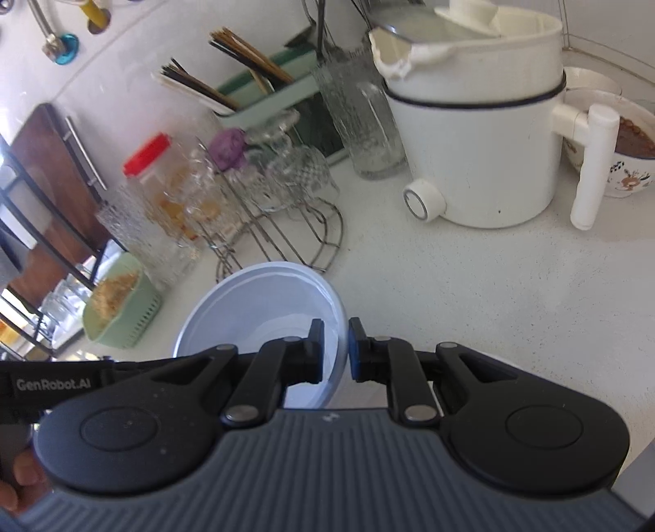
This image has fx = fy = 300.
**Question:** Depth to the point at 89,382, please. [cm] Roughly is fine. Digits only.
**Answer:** 8

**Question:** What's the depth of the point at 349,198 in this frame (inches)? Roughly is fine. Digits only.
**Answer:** 14

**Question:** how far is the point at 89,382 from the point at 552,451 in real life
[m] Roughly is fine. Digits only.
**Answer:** 0.15

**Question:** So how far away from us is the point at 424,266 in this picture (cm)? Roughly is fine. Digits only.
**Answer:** 26

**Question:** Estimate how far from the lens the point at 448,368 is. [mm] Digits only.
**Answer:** 77

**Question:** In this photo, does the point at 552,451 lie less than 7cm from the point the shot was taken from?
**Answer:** yep

